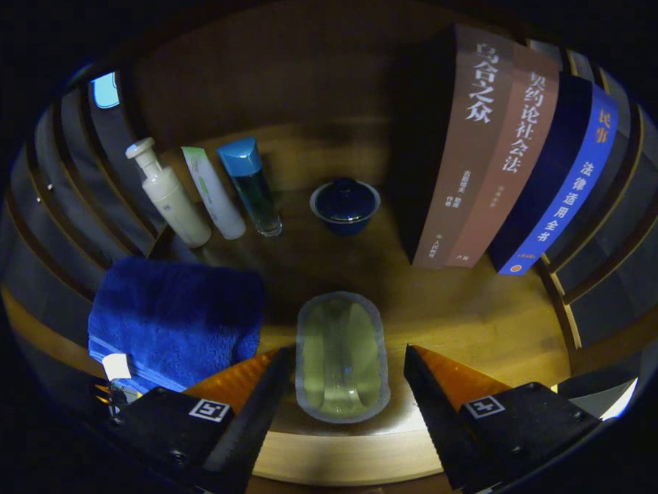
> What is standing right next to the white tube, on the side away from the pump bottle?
A clear blue-green bottle with a blue cap is next to the white tube.
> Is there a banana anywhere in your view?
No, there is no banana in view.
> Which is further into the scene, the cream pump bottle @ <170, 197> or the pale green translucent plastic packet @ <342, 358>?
cream pump bottle
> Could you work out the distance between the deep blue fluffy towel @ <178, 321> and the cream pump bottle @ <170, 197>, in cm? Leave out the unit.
16.1
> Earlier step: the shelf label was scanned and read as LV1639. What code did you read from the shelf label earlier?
The shelf label code was LV1639.
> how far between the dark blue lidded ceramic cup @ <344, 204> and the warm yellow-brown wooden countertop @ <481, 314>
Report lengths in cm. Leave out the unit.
19.1
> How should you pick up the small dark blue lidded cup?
Grip it gently around the body and keep it level, because the lid could slide off.
